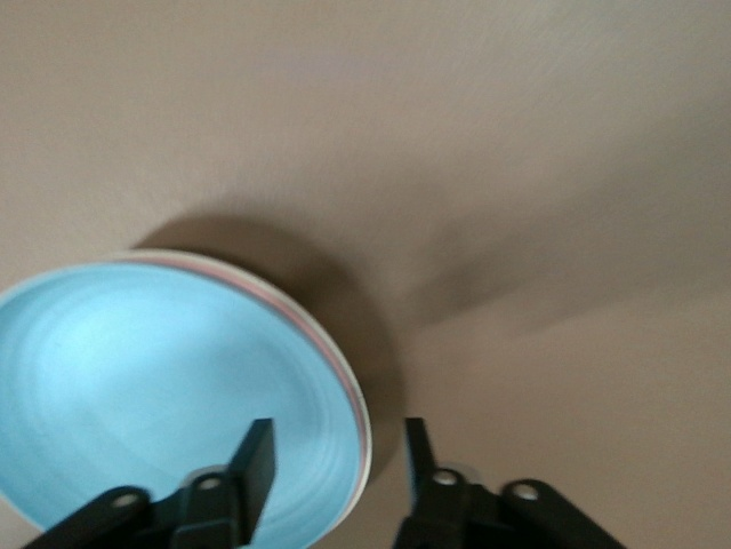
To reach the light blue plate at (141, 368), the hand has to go left.
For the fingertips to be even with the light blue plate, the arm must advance 8 cm.
